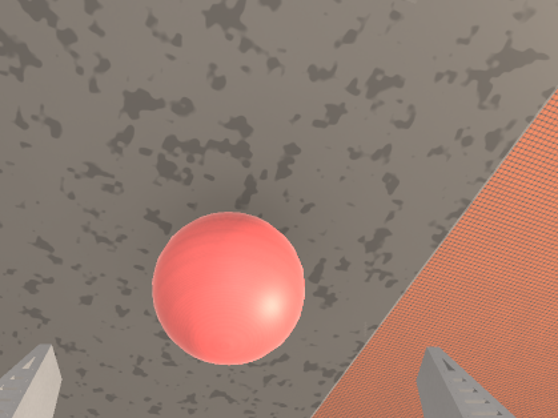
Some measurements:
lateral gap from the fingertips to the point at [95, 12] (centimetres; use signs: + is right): -3.5
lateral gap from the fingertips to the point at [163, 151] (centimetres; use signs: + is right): -2.2
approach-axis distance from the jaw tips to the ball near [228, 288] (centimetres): 1.2
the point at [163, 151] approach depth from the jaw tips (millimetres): 50
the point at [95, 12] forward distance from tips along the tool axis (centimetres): 4.9
